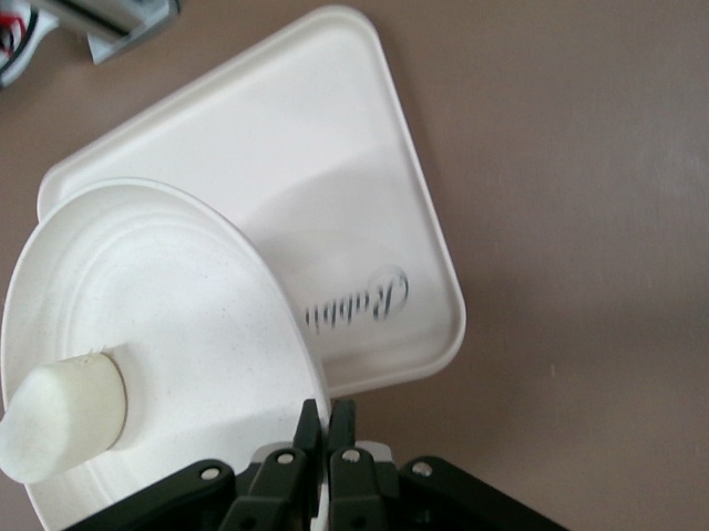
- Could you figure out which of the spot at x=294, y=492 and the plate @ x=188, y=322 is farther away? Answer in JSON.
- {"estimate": "plate @ x=188, y=322"}
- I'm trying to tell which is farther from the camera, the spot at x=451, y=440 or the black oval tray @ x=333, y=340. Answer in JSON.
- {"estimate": null}
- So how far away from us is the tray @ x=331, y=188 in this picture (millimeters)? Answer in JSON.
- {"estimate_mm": 261}
